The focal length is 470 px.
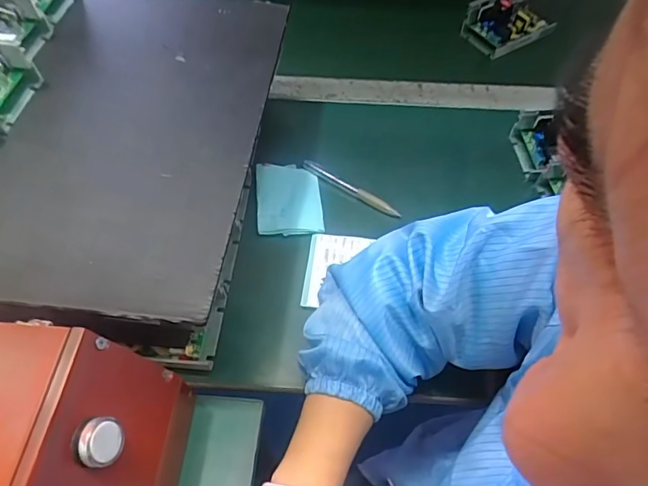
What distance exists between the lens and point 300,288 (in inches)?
19.86

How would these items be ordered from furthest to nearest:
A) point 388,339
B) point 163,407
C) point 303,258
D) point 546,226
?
point 303,258, point 388,339, point 163,407, point 546,226

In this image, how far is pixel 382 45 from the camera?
3.132ft

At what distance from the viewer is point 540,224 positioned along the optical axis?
0.320 metres

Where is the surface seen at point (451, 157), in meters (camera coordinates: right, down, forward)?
(0.163, -0.109, 0.605)

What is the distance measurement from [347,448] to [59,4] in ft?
1.914

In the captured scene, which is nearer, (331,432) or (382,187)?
(331,432)

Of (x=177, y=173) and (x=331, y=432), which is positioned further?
(x=177, y=173)

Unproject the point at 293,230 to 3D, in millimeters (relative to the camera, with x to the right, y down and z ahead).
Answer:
(-34, -14, 532)

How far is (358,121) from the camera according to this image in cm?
63.8

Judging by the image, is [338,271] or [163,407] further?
[338,271]

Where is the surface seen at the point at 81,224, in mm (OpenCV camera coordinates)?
(-195, -15, 380)

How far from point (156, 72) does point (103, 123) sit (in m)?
0.087

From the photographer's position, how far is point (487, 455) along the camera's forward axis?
32.5cm

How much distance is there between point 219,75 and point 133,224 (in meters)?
0.193

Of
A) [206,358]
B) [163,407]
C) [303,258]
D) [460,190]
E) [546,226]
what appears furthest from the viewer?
[460,190]

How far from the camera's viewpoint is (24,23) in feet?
1.638

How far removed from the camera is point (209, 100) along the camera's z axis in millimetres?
460

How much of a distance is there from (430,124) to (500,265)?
0.334m

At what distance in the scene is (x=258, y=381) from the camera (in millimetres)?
450

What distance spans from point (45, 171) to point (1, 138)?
6.2cm

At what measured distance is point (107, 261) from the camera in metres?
0.371

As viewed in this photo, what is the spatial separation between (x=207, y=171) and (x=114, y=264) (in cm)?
11.0
